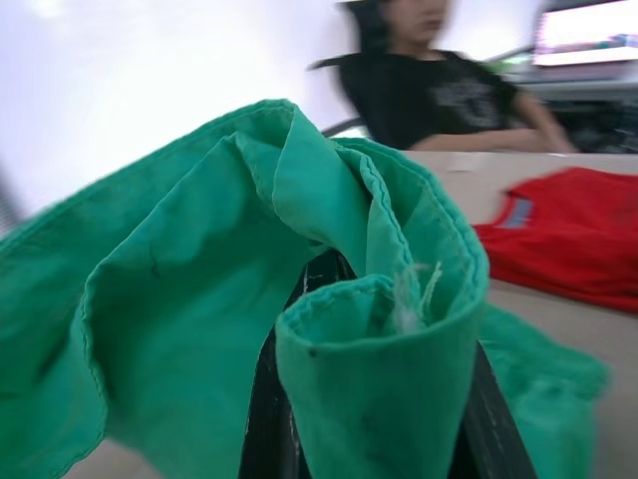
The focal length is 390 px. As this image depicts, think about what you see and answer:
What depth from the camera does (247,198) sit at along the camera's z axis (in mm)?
92

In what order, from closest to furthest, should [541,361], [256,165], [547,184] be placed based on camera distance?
[256,165] → [541,361] → [547,184]

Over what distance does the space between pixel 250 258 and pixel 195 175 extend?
0.083 ft

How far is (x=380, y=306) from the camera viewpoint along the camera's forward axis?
6.1 centimetres

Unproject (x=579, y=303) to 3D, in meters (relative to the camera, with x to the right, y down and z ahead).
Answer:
(0.199, 0.051, 0.295)

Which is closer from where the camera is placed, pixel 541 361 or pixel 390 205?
pixel 390 205

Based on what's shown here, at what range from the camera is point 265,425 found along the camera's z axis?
2.27 inches

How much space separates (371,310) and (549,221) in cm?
39.1

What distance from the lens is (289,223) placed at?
79mm

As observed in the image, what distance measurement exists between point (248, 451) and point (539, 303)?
311mm

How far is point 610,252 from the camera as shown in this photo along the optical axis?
11.91 inches

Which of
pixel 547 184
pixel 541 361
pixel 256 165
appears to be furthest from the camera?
pixel 547 184

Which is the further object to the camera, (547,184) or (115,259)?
(547,184)

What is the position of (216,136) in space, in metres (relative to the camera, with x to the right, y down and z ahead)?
(-0.023, -0.023, 0.090)

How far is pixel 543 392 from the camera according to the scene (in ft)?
0.664

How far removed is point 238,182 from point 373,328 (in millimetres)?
47

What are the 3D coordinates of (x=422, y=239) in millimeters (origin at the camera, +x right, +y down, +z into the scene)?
(18, 0, 67)

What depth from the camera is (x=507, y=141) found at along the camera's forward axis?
2.828 ft

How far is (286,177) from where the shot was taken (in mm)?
75

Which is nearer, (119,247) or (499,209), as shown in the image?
(119,247)

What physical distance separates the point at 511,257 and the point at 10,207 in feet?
2.486

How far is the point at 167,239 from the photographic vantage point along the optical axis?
0.089 m

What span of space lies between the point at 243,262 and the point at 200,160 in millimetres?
27
